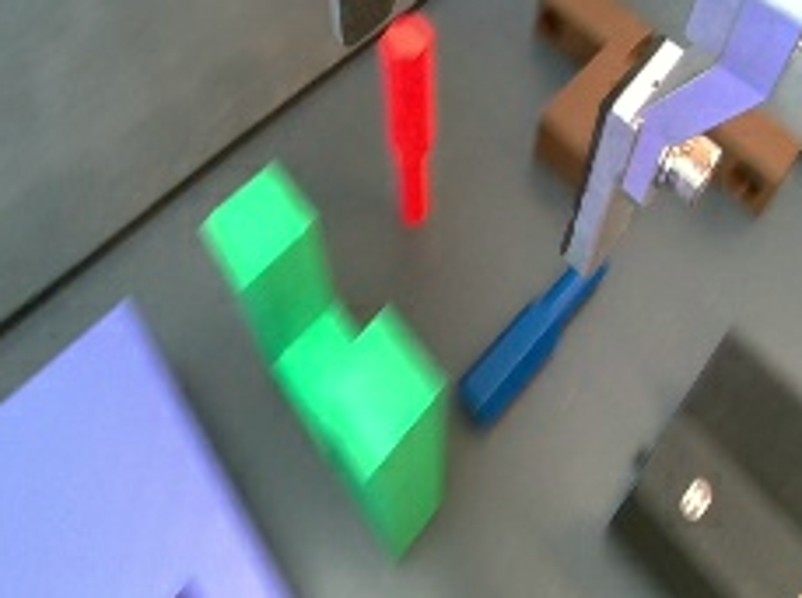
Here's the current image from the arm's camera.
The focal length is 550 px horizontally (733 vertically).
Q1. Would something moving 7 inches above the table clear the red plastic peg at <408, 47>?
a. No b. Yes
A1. b

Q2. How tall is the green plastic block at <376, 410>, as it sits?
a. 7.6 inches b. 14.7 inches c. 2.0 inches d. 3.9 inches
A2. d

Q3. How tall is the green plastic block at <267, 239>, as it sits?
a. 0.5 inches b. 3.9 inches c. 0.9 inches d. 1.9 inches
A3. b

